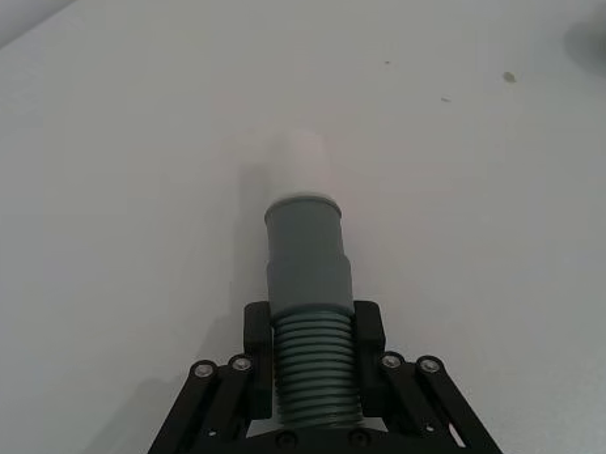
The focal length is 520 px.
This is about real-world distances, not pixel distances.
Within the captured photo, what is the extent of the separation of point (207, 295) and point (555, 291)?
124 millimetres

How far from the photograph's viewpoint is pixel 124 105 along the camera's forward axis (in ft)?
0.74

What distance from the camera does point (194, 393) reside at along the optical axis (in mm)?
133

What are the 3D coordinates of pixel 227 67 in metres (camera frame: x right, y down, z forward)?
(-0.035, -0.073, 0.241)

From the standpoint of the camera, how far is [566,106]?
0.23 metres

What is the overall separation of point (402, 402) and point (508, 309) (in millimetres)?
72

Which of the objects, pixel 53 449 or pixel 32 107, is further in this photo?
pixel 32 107

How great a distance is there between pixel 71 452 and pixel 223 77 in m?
0.17

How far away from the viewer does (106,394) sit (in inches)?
6.54

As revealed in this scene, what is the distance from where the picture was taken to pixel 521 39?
0.822ft

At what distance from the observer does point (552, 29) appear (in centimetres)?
25.8

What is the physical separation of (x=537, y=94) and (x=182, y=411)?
0.20 meters

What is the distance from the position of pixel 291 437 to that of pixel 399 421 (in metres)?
0.03

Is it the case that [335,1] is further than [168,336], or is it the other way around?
[335,1]

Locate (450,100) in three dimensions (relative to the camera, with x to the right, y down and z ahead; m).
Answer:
(0.063, -0.054, 0.224)

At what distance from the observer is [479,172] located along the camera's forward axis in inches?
8.08

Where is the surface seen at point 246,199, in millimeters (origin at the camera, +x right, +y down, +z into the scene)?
(-23, -11, 208)

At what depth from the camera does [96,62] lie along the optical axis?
0.788 ft

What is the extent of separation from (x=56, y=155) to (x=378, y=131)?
13.2 cm

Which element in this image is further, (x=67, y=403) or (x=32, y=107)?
(x=32, y=107)

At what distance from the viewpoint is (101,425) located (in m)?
0.16
